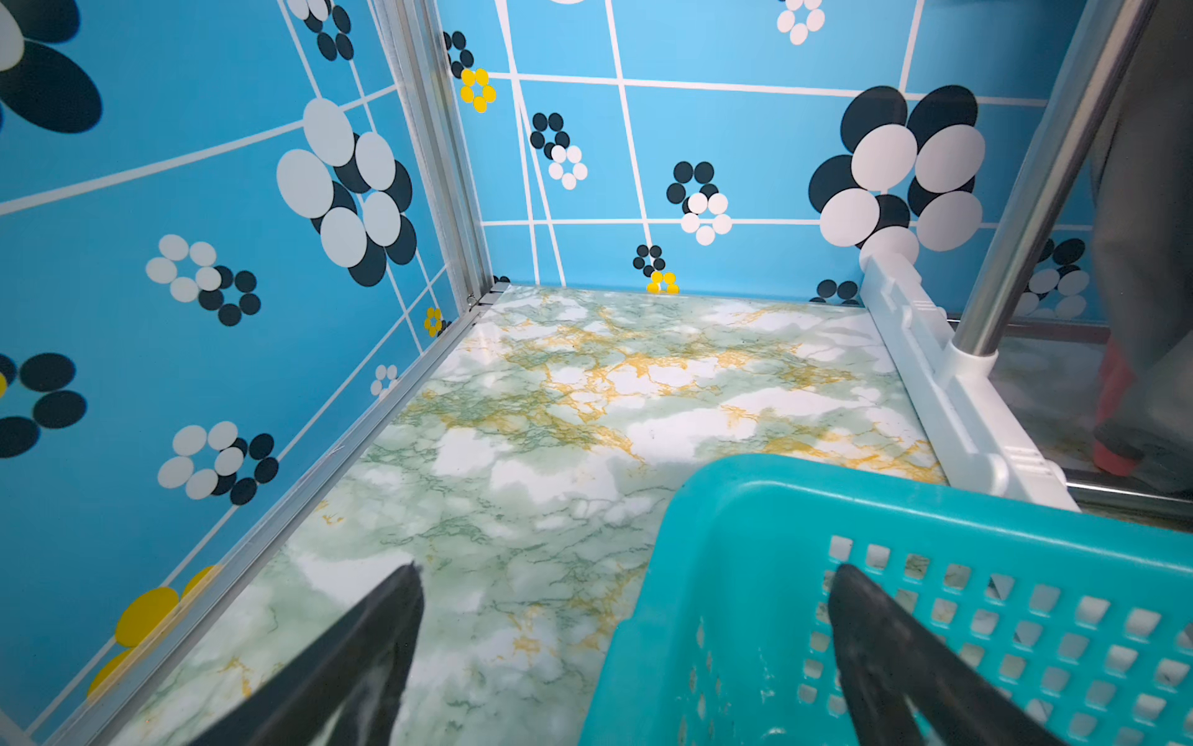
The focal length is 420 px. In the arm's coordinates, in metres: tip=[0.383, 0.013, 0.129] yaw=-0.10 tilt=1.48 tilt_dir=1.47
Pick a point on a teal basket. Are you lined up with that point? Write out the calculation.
Teal basket: pixel (904, 503)
Where the gripper would land, going straight down: (618, 632)
Offset right in the image: about 0.085 m
Offset up in the image: about 0.028 m
Image right, in the arm's axes = (cos(yaw), sin(yaw)) = (cos(-0.10), sin(-0.10)) = (0.995, -0.100)
Image up, in the arm's axes = (-sin(yaw), cos(yaw)) = (0.100, 0.995)
Move = offset right * image right + offset up * image up = 0.085 * (0.995, -0.100) + 0.028 * (0.100, 0.995) = (0.087, 0.019) m
Goal = tip + move = (0.383, 0.013) + (0.087, 0.019) = (0.470, 0.032) m
Length of the move = sqrt(0.087^2 + 0.019^2) = 0.089 m
Lined up (within 0.02 m)? 0.089 >= 0.02, so no
